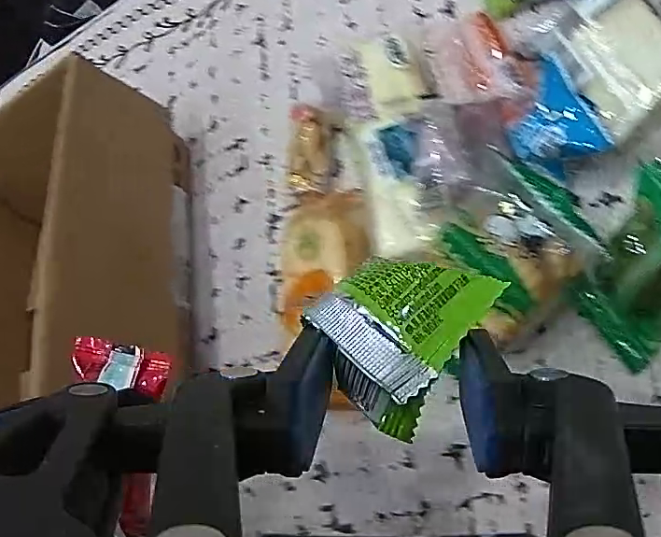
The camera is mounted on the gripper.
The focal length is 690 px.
- What's the camera's distance to the point at x=490, y=22? (Unit: cm)
- Roughly 30.3 cm.
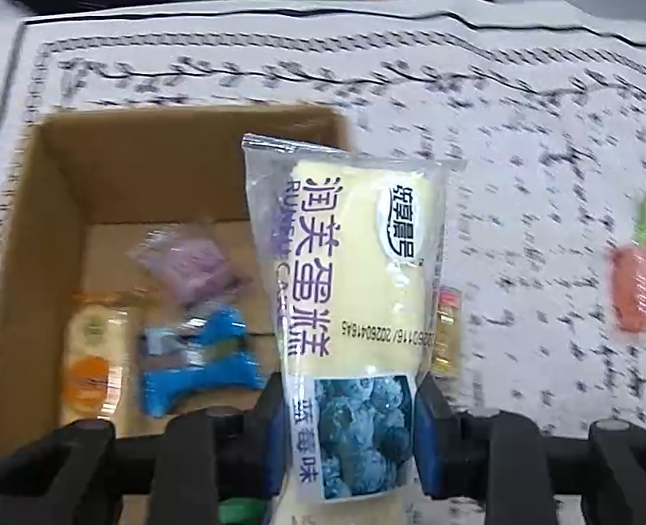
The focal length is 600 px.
- What's the camera's distance to the point at x=169, y=268? (Unit: cm)
- Roughly 30.6 cm.
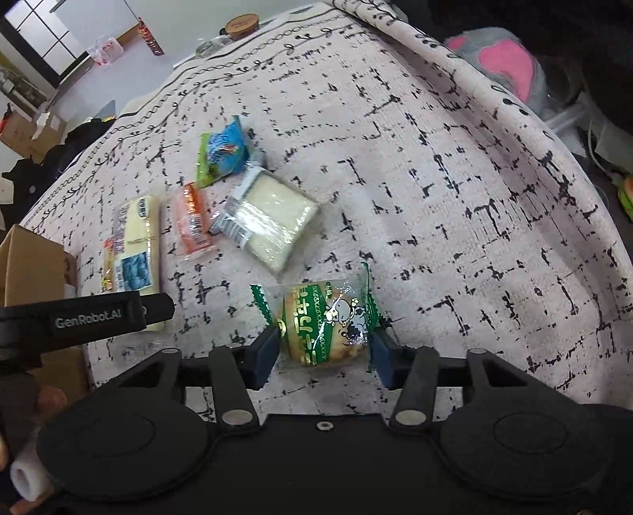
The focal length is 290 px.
- What's the camera's distance to the point at x=169, y=166? (Unit: cm)
- Roughly 24.6 cm.
